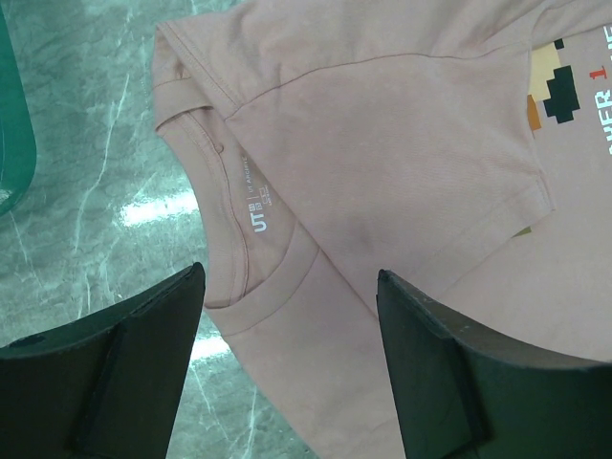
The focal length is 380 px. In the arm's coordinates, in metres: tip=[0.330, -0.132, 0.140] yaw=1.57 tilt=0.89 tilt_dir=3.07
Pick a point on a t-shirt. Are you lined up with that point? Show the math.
T-shirt: at (351, 138)
Going straight down, the gripper lands at: (282, 257)
Offset right in the image ≈ 0.049 m
Offset up in the image ≈ 0.088 m
Image right, in the arm's axes = (cos(yaw), sin(yaw)) = (cos(1.57), sin(1.57)) = (0.001, 1.000)
Image up, in the arm's axes = (-sin(yaw), cos(yaw)) = (-1.000, 0.001)
Move = offset right · image right + offset up · image up = 0.049 · (0.001, 1.000) + 0.088 · (-1.000, 0.001) = (-0.088, 0.049) m
Goal = tip + move = (0.330, -0.132) + (-0.088, 0.049) = (0.242, -0.083) m
Distance to move = √((-0.088)² + 0.049²) = 0.101 m
Lined up (within 0.02 m)? 0.101 ≥ 0.02, so no
